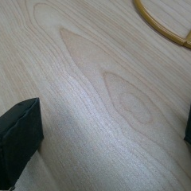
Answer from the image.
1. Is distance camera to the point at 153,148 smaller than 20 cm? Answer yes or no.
yes
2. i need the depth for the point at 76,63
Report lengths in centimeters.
about 12.5 cm
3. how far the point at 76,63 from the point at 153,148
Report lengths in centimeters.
about 7.5 cm
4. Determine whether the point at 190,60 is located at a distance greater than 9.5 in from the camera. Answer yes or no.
no
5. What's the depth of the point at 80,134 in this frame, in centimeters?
about 9.9 cm
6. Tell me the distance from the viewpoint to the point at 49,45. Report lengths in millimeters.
about 134 mm
